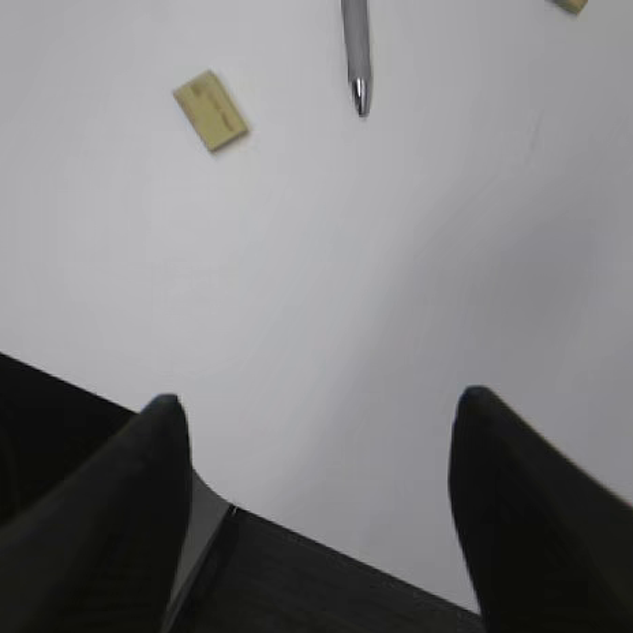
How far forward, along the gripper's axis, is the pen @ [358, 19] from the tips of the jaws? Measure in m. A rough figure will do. 0.23 m
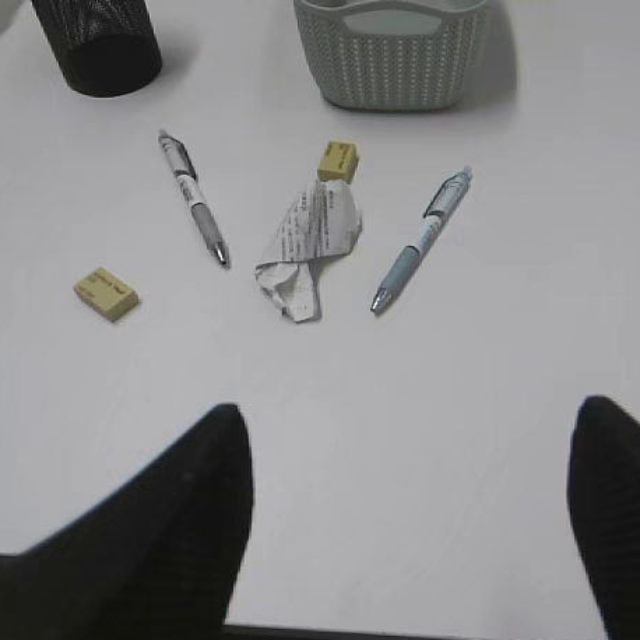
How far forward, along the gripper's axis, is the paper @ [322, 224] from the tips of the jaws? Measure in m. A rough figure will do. 0.32 m
